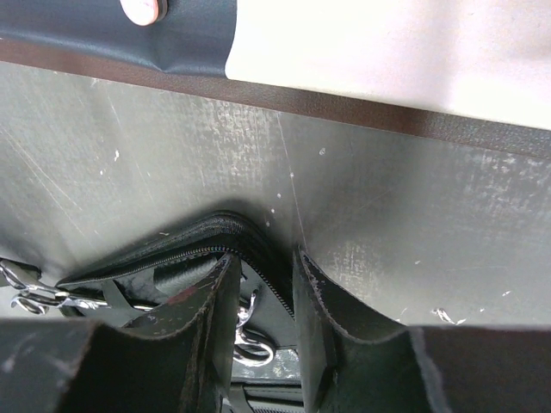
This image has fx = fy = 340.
**I'd like the distance from the camera to the spot at pixel x=21, y=291.**
In camera coordinates, the spot at pixel x=21, y=291 has a depth of 10.3 inches.

**Is the gap between the camera and the spot at pixel x=332, y=67 smaller than 6 inches? Answer yes or no.**
Yes

**Between the spot at pixel x=59, y=248 and the spot at pixel x=248, y=40, how far is it?**
From the spot at pixel x=248, y=40 to the spot at pixel x=59, y=248 it is 8.4 inches.

**So how far away from us is the spot at pixel x=213, y=109 in this picture?**
The distance between the camera and the spot at pixel x=213, y=109 comes out to 4.8 inches.

